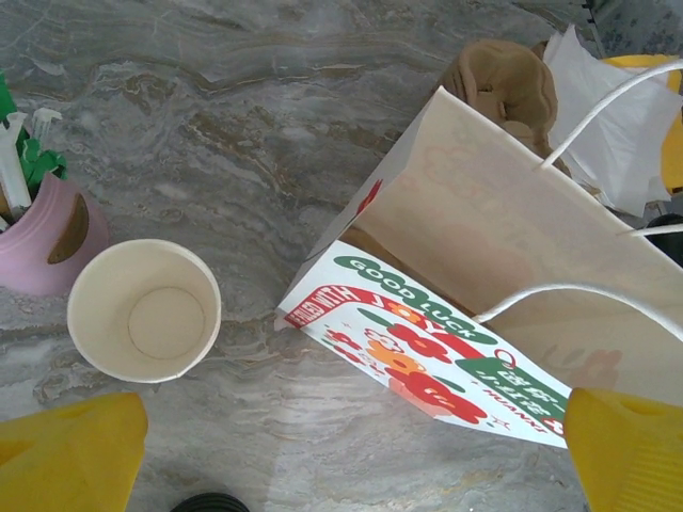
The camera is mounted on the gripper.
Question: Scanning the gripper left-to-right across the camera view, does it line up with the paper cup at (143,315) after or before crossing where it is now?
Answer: before

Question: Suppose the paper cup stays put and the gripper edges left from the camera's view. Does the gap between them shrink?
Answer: yes

